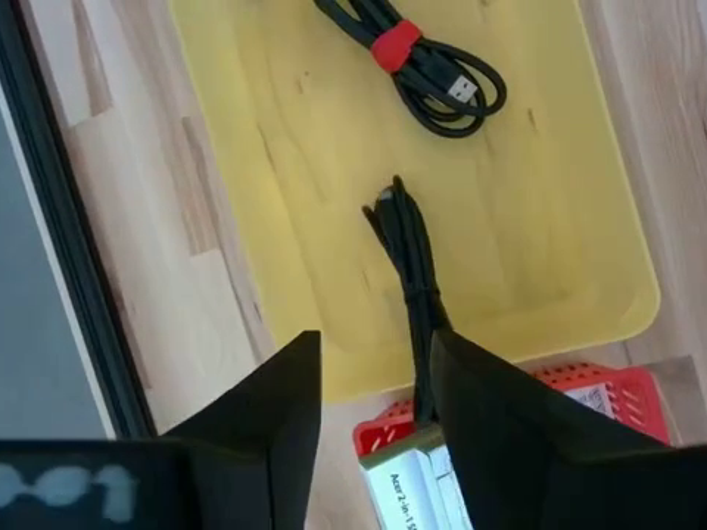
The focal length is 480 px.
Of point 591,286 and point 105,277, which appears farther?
point 105,277

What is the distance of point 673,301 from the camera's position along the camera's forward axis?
277 millimetres

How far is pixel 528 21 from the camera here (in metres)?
0.275

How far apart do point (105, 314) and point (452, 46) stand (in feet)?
0.959

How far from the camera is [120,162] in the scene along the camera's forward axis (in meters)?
0.334

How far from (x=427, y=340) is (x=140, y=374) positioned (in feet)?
0.758

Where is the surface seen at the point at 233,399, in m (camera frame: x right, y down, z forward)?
(-0.018, 0.020, 0.071)

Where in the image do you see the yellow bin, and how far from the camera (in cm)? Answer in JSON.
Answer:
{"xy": [570, 221], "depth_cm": 28.2}

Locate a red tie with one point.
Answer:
(395, 46)

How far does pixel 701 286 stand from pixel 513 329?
0.106m

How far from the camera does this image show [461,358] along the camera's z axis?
0.089m

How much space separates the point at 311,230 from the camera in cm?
31.3

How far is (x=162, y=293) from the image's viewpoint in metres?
0.338

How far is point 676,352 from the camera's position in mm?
279

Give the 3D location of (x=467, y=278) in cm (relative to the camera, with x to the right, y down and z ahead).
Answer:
(7.0, 0.9, 29.7)

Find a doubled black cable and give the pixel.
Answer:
(411, 265)

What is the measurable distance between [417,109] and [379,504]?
0.219 m

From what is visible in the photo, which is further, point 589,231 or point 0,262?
point 0,262

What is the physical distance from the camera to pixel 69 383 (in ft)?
4.566

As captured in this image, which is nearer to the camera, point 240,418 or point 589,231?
point 240,418
